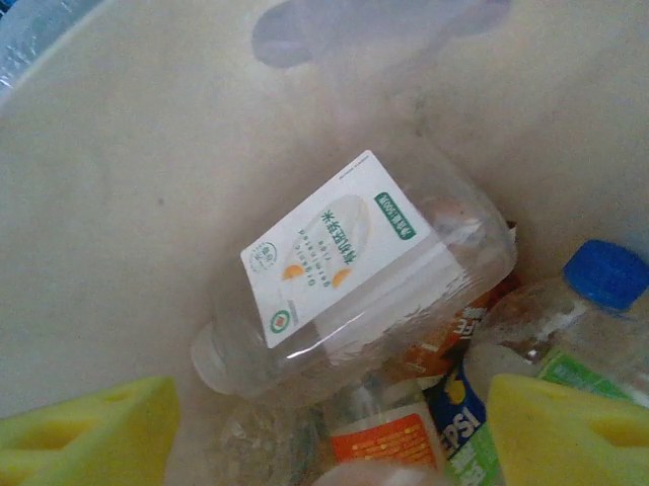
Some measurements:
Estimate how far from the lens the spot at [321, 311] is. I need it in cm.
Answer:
About 17.2 cm
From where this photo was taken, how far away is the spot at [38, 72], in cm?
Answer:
About 10.9 cm
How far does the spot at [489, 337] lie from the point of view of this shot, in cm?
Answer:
About 21.9 cm
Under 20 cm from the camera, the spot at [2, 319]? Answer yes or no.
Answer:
Yes
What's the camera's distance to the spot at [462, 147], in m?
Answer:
About 0.196 m
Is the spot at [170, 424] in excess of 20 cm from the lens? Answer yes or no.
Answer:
No
